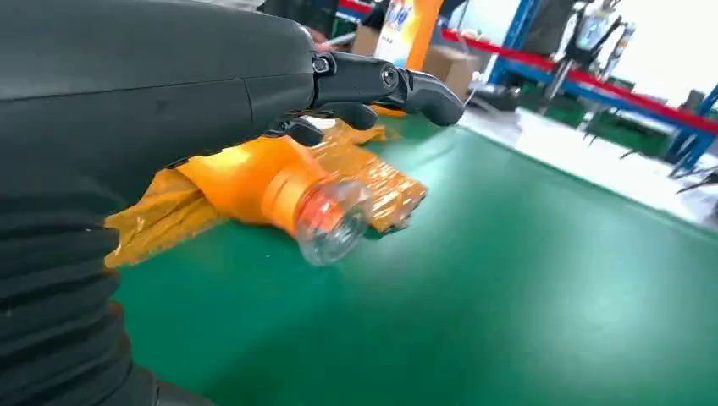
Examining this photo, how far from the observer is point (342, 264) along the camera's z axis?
0.875 ft

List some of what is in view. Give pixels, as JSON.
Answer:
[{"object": "cap", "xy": [332, 222]}]

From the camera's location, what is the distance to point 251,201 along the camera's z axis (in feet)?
0.832

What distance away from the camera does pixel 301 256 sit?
0.857 ft

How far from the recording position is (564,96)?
2.129 metres
